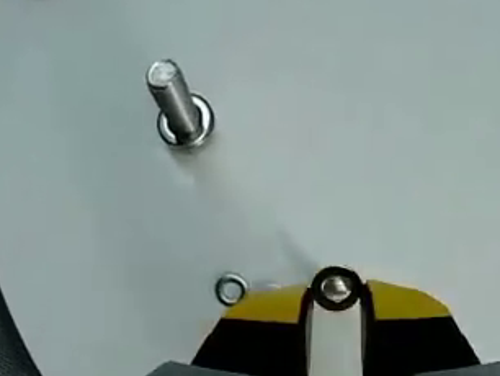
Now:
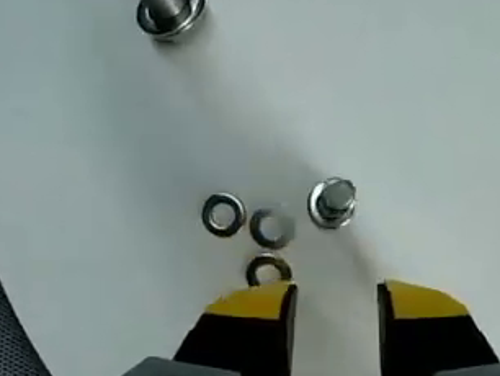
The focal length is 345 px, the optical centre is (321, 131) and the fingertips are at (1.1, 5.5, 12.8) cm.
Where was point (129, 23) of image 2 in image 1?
[145, 126]
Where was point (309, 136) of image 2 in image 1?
[302, 231]
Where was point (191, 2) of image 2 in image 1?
[204, 119]
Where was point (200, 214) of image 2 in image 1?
[213, 290]
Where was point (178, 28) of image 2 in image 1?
[193, 143]
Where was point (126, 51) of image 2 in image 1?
[139, 151]
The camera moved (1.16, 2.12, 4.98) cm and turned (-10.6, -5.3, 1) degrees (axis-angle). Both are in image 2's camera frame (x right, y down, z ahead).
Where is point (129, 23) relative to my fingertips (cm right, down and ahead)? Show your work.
Same point in image 1: (145, 126)
Lens distortion: too large to triangulate
Estimated depth ~ 17.3 cm
Right of the camera ~ -11.3 cm
Down from the camera ~ -6.3 cm
Offset = (right, down, depth) - fingertips = (-11.3, -6.3, 17.3) - (1.1, 5.5, 12.8) = (-12.4, -11.8, 4.5) cm
Would closing now pinch that exact spot? no
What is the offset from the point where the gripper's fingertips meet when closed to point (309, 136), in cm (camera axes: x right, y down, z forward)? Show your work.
Same point in image 1: (302, 231)
Lens distortion: too large to triangulate
Estimated depth ~ 15.7 cm
Right of the camera = (x - centre x) * depth / focal length = (309 - 321) * 15.7 / 345 = -0.5 cm
Down from the camera = (y - centre y) * depth / focal length = (136 - 131) * 15.7 / 345 = 0.2 cm
Offset = (right, down, depth) - fingertips = (-0.5, 0.2, 15.7) - (1.1, 5.5, 12.8) = (-1.6, -5.3, 2.9) cm
Would closing now pinch that exact spot? no
